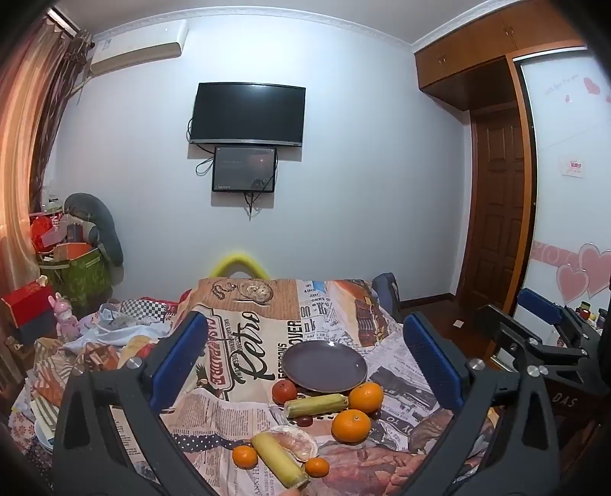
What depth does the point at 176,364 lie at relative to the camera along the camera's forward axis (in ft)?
0.250

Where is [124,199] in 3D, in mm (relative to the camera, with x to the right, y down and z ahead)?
(-1249, -319, 1231)

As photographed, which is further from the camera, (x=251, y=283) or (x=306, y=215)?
(x=306, y=215)

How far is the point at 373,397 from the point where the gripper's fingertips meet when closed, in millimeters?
342

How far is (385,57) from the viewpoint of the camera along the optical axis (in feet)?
4.766

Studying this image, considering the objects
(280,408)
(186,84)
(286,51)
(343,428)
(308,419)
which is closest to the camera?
(343,428)

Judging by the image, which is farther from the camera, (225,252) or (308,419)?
(225,252)

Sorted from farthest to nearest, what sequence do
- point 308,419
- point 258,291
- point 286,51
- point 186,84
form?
point 286,51
point 186,84
point 258,291
point 308,419

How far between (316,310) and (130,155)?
1552 millimetres

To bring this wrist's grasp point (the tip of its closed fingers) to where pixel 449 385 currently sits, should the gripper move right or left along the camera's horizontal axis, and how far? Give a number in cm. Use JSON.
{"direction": "right", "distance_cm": 5.6}

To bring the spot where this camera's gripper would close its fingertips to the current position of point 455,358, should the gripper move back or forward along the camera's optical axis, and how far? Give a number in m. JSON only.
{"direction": "back", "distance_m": 0.056}

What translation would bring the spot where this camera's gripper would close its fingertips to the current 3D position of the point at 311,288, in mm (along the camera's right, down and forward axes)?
(18, 123, 737)

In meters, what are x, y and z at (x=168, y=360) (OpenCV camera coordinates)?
(-0.054, 0.045, 0.072)

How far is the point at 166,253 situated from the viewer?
139.2 cm

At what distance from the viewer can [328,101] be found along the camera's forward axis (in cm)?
145.3

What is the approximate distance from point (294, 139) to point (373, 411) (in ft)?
4.804

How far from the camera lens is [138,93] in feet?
3.549

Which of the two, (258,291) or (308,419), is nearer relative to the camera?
(308,419)

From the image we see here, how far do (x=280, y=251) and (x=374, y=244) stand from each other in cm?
72.8

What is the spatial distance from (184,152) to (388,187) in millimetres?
1504

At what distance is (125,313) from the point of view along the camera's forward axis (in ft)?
2.514

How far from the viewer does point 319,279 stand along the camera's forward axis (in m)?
1.717

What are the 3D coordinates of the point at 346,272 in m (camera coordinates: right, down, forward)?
(0.308, 0.200, 1.764)

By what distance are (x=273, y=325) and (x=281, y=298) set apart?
0.495 feet

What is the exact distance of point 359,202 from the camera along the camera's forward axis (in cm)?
166.9

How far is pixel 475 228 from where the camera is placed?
71.96 inches

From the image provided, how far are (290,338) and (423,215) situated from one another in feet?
5.613
